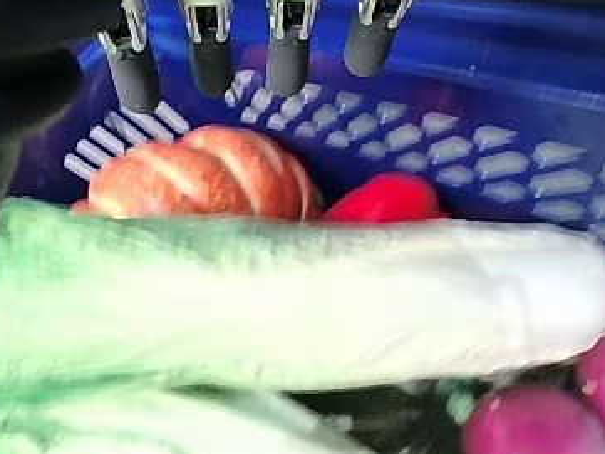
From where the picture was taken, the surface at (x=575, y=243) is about 11 in away.
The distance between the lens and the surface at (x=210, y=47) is 7 in.
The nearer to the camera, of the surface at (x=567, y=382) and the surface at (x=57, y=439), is the surface at (x=57, y=439).
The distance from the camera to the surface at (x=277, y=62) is 7 in.
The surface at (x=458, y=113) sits 11 in from the camera.
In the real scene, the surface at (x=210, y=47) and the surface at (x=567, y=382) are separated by 10 in, point to point.
